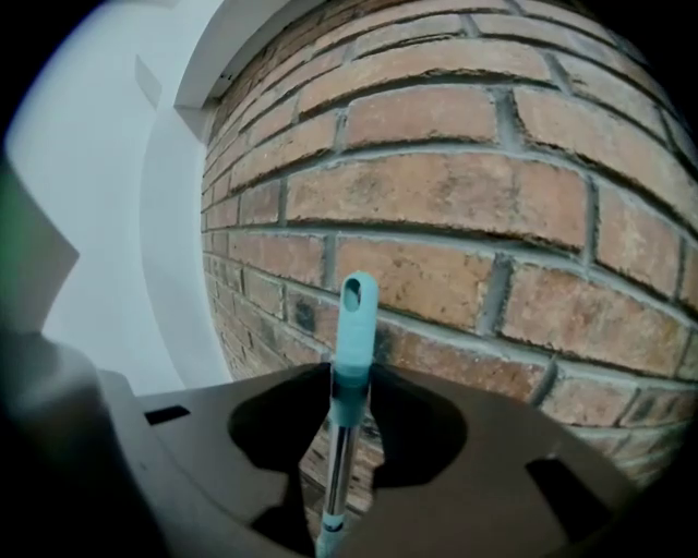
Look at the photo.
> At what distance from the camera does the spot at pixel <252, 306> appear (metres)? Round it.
0.23 metres.
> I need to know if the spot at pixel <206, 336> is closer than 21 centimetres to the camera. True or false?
False.
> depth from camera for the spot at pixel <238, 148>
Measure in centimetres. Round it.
21 centimetres.
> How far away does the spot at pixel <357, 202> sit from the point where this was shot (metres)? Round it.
0.11 metres.
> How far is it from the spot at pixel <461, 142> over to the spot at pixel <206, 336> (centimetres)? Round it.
75 centimetres.
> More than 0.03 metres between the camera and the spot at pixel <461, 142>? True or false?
True.
